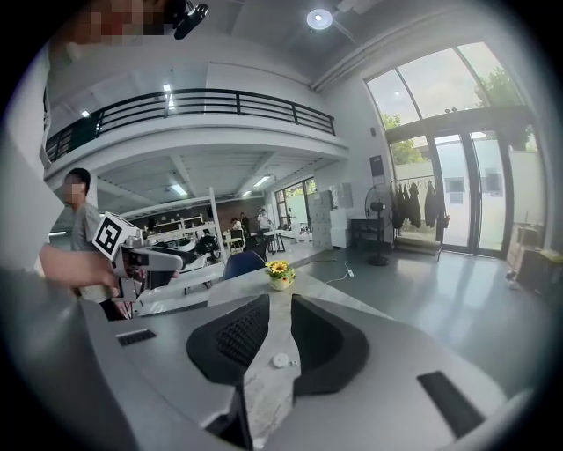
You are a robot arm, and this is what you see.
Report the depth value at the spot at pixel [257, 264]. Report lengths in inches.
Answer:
53.6 in.
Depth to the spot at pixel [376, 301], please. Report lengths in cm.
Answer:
130.0 cm.
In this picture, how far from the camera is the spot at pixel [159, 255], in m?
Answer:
0.180 m.
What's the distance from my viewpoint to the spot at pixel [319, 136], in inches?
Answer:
99.5 in.
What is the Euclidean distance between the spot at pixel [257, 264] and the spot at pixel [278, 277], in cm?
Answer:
66.7 cm.
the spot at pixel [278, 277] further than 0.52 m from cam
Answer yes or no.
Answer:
Yes.
